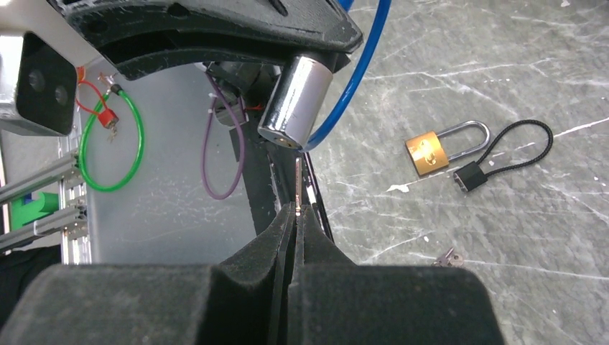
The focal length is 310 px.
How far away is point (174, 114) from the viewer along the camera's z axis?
2.099 ft

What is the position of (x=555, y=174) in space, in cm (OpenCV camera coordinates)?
(33.2, 0.4, 41.7)

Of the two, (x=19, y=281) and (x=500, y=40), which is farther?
(x=19, y=281)

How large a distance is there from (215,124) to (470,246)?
0.480 meters

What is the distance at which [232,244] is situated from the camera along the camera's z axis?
1.787ft

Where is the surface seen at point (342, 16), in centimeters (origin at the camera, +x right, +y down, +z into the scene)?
(1.5, -7.3, 14.6)

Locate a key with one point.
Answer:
(297, 182)

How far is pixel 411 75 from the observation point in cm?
50.4

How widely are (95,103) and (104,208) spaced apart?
0.249 meters

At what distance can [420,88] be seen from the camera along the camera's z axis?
495mm

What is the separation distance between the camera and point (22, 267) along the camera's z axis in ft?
2.388

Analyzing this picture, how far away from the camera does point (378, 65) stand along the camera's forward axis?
52.4cm

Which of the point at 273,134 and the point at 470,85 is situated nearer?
the point at 273,134

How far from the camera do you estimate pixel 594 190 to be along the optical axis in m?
0.400

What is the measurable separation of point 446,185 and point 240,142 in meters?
0.354

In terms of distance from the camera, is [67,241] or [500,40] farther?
[67,241]

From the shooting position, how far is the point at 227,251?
0.546 metres

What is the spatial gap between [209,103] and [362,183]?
34.3 centimetres
